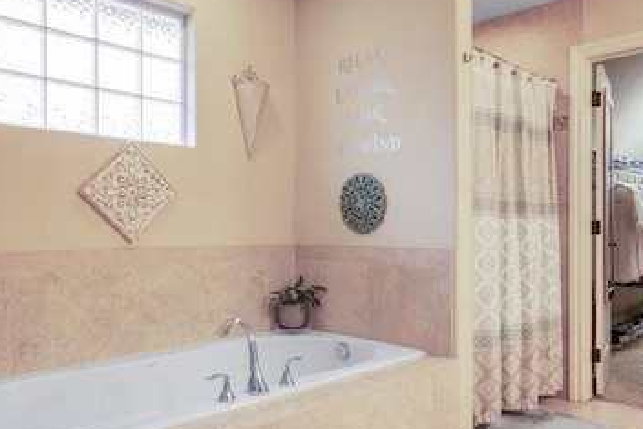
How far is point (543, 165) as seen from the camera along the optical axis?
3219mm

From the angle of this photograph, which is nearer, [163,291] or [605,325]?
[163,291]

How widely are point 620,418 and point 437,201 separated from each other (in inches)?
68.1

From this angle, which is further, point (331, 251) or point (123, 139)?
point (331, 251)

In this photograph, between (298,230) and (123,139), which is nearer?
(123,139)

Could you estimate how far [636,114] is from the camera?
4.74 m

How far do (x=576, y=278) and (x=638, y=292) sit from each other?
9.09ft

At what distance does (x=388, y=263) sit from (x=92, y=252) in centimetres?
137

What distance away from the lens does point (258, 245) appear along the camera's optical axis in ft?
9.89

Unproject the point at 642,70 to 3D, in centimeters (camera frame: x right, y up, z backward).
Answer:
(251, 112, -421)

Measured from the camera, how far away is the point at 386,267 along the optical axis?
2.71 meters

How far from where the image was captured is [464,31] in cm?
253

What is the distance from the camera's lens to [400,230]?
266cm

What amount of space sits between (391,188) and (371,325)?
71cm

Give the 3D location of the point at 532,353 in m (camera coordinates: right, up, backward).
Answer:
(1.22, -0.81, -3.04)

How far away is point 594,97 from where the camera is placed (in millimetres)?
3349

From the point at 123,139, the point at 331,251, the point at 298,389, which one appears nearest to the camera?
the point at 298,389

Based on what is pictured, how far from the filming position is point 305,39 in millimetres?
3168

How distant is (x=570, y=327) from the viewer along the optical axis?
10.7 ft

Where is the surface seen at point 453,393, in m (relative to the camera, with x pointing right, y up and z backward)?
(0.60, -0.81, -2.38)

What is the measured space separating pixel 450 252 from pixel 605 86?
1.82 metres

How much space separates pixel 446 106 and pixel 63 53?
171cm

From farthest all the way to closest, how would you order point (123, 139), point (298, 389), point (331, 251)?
point (331, 251)
point (123, 139)
point (298, 389)
